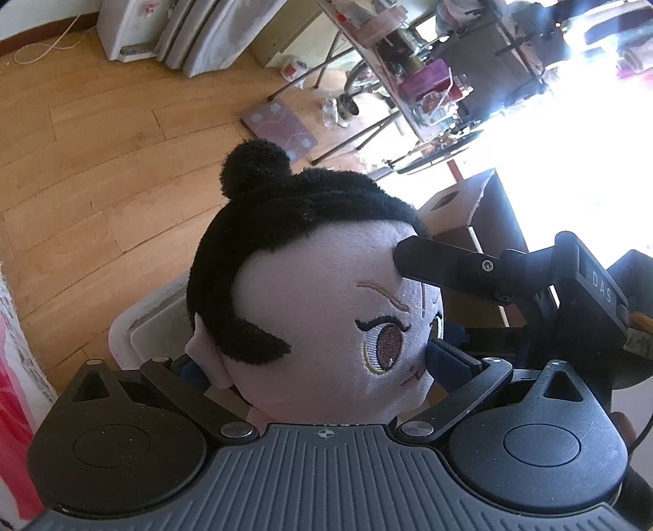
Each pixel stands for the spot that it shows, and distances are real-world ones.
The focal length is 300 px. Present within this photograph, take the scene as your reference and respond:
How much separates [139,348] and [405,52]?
3.015 ft

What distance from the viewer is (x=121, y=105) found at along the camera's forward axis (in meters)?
0.593

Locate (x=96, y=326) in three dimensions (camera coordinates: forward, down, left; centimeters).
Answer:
(47.3, 11.2, 45.2)

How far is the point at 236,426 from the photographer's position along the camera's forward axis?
0.206 feet

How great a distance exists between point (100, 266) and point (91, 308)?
91mm

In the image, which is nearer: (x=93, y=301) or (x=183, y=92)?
(x=93, y=301)

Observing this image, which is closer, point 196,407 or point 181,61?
point 196,407

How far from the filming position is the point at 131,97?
617 millimetres

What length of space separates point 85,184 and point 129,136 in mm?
177

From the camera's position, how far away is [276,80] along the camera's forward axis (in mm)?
1029

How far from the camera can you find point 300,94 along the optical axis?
43.53 inches

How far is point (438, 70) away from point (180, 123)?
0.717 metres

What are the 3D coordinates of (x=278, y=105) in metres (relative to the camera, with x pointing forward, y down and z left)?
(0.979, -0.584, 0.170)

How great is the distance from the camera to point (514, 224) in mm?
392

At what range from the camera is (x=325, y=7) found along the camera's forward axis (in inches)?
24.10

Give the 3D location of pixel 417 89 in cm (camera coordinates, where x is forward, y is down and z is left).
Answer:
(71.4, -49.4, -25.1)

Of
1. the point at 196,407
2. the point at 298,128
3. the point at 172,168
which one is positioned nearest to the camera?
the point at 196,407

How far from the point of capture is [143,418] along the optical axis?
57 mm

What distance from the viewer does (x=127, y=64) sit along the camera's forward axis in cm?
61.6

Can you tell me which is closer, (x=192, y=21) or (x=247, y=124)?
(x=192, y=21)

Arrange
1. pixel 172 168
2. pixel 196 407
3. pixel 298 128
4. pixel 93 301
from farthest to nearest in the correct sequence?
pixel 298 128 > pixel 172 168 > pixel 93 301 > pixel 196 407

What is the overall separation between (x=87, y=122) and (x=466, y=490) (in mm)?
881

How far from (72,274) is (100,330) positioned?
12.8 cm
